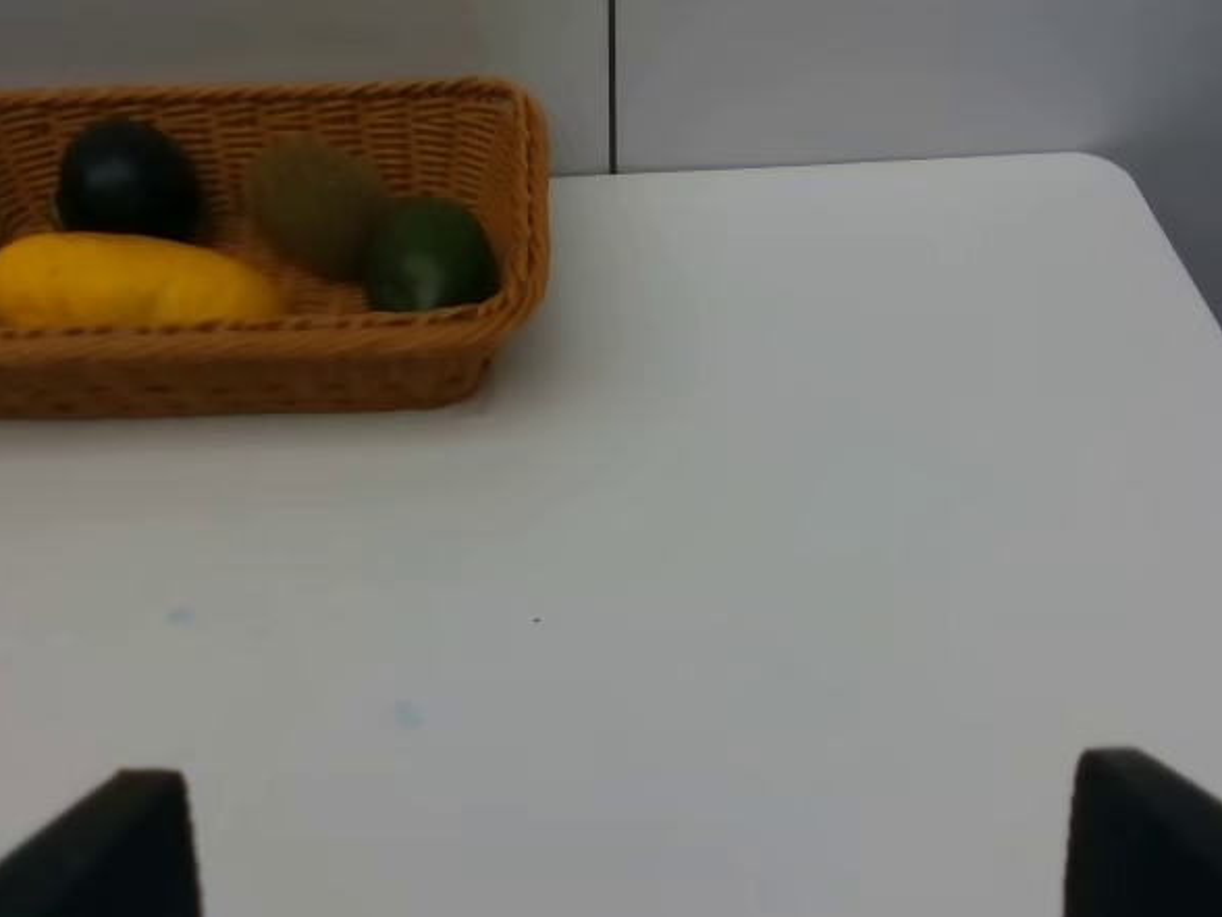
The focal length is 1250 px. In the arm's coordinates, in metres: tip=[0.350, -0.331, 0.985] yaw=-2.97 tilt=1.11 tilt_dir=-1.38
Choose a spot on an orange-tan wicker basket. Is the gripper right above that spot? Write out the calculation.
Orange-tan wicker basket: pixel (522, 229)
Going straight down, the gripper lands: below the picture
Offset right in the picture ~ -0.039 m
Offset up in the picture ~ 0.352 m
Picture right, in the arm's axes = (cos(yaw), sin(yaw)) = (cos(-2.97), sin(-2.97)) = (-0.985, -0.171)
Picture up, in the arm's axes = (-sin(yaw), cos(yaw)) = (0.171, -0.985)
Move = offset right * picture right + offset up * picture up = -0.039 * (-0.985, -0.171) + 0.352 * (0.171, -0.985) = (0.099, -0.340) m
Goal = tip + move = (0.350, -0.331) + (0.099, -0.340) = (0.449, -0.671) m
Distance to move = sqrt(0.099**2 + (-0.340)**2) = 0.354 m
Lined up (within 0.02 m)? 0.354 >= 0.02, so no
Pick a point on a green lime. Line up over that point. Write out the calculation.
Green lime: pixel (431, 252)
Going straight down, the gripper lands: below the picture
Offset right in the picture ~ -0.076 m
Offset up in the picture ~ 0.347 m
Picture right, in the arm's axes = (cos(yaw), sin(yaw)) = (cos(-2.97), sin(-2.97)) = (-0.985, -0.171)
Picture up, in the arm's axes = (-sin(yaw), cos(yaw)) = (0.171, -0.985)
Move = offset right * picture right + offset up * picture up = -0.076 * (-0.985, -0.171) + 0.347 * (0.171, -0.985) = (0.134, -0.329) m
Goal = tip + move = (0.350, -0.331) + (0.134, -0.329) = (0.484, -0.660) m
Distance to move = sqrt(0.134**2 + (-0.329)**2) = 0.355 m
Lined up before the move (within 0.02 m)? 0.355 >= 0.02, so no
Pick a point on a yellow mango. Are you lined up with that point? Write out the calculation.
Yellow mango: pixel (119, 281)
Going straight down, the gripper lands: below the picture
Offset right in the picture ~ -0.194 m
Offset up in the picture ~ 0.330 m
Picture right, in the arm's axes = (cos(yaw), sin(yaw)) = (cos(-2.97), sin(-2.97)) = (-0.985, -0.171)
Picture up, in the arm's axes = (-sin(yaw), cos(yaw)) = (0.171, -0.985)
Move = offset right * picture right + offset up * picture up = -0.194 * (-0.985, -0.171) + 0.330 * (0.171, -0.985) = (0.248, -0.292) m
Goal = tip + move = (0.350, -0.331) + (0.248, -0.292) = (0.598, -0.623) m
Distance to move = sqrt(0.248**2 + (-0.292)**2) = 0.383 m
Lined up (within 0.02 m)? 0.383 >= 0.02, so no
